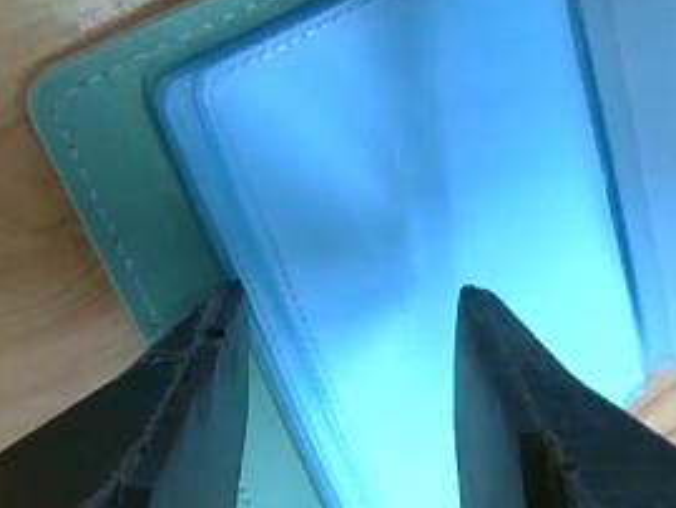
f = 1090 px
Query: how far away is the point at (x=634, y=481) from the point at (x=561, y=260)
I need it in mm.
Result: 88 millimetres.
Query: What depth does the camera see the point at (x=348, y=194) at? I need it in mm.
Result: 148 millimetres.
Query: Of the point at (x=634, y=481) and the point at (x=621, y=365), which is a longer way from the camera?
Result: The point at (x=621, y=365).
Query: Please determine how far apart the point at (x=3, y=66) and the point at (x=621, y=365) are. I need it in mm.
Result: 114 millimetres.
Query: Is the point at (x=561, y=260) or the point at (x=275, y=13) the nearer one?
Result: The point at (x=275, y=13).
Query: Would the point at (x=3, y=66) be more than 200 millimetres from the camera in this shot? Answer yes or no.
Result: No.
